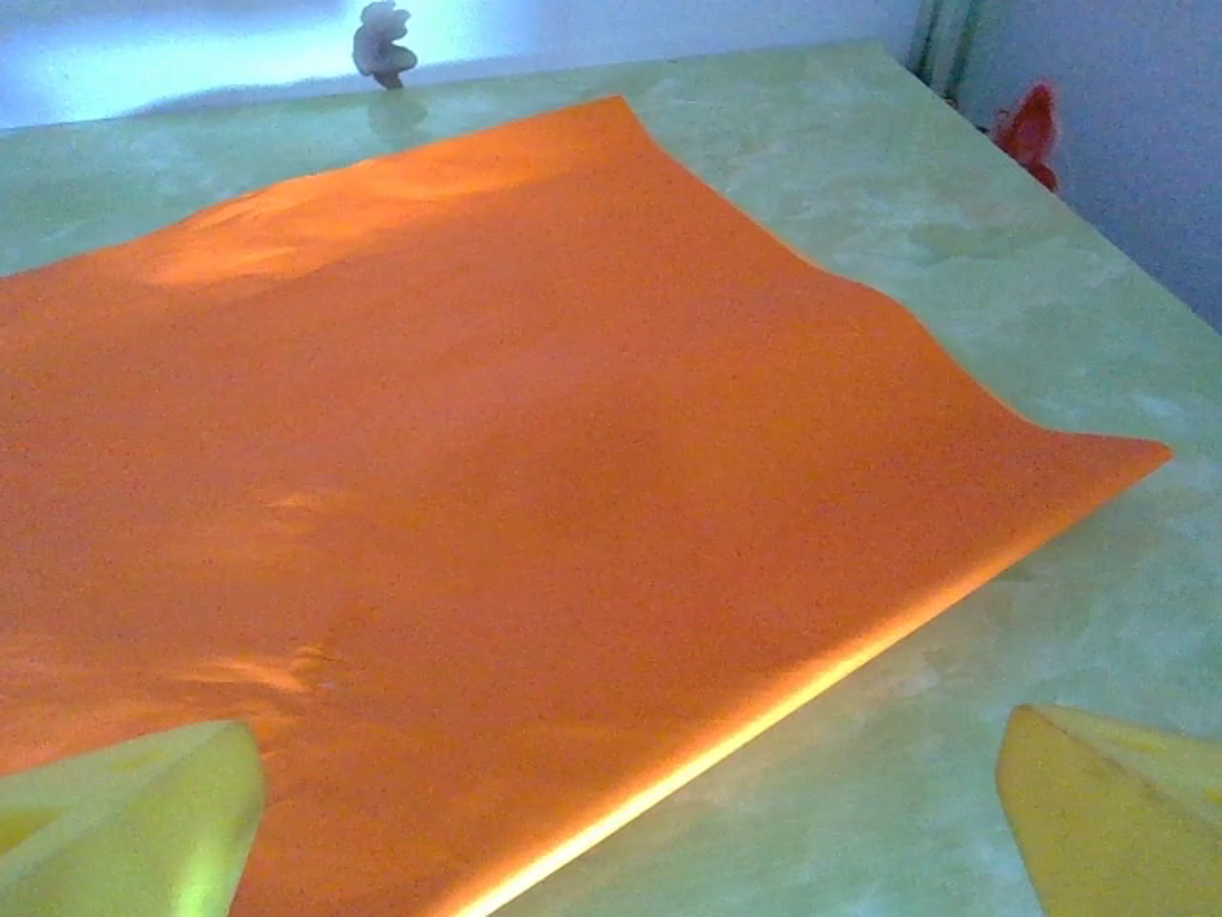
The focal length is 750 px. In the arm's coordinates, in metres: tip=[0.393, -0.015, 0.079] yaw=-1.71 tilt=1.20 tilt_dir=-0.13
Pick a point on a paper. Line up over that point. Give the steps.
Paper: pixel (478, 440)
Where the gripper would land: (639, 895)
Error right in the image ≈ -0.044 m
Error up in the image ≈ 0.120 m
Image right, in the arm's axes = (cos(yaw), sin(yaw)) = (cos(-1.71), sin(-1.71)) = (-0.139, -0.990)
Image up, in the arm's axes = (-sin(yaw), cos(yaw)) = (0.990, -0.139)
Move = error right * image right + error up * image up = -0.044 * (-0.139, -0.990) + 0.120 * (0.990, -0.139) = (0.125, 0.027) m
New position = tip + move = (0.393, -0.015) + (0.125, 0.027) = (0.518, 0.012) m
Length of the move = sqrt(0.125^2 + 0.027^2) = 0.128 m
Lined up before the move (within 0.02 m)? 0.128 >= 0.02, so no
